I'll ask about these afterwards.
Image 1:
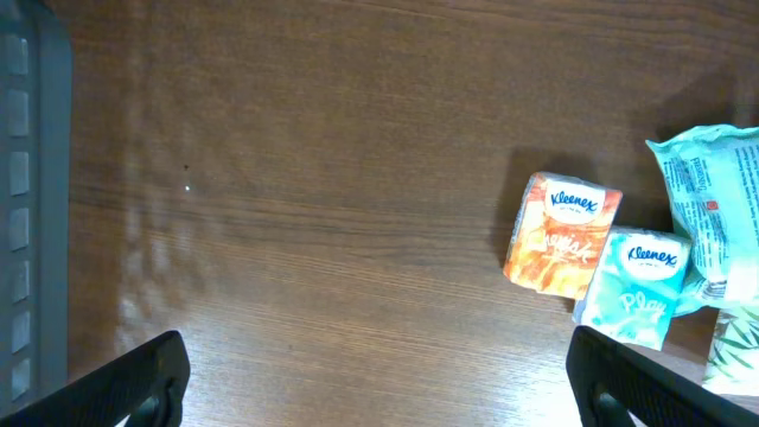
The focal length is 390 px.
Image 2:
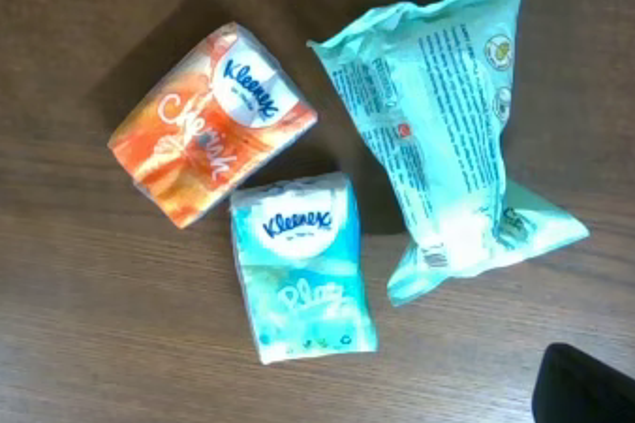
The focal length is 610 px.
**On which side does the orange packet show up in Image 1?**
right

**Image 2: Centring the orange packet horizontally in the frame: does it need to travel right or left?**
right

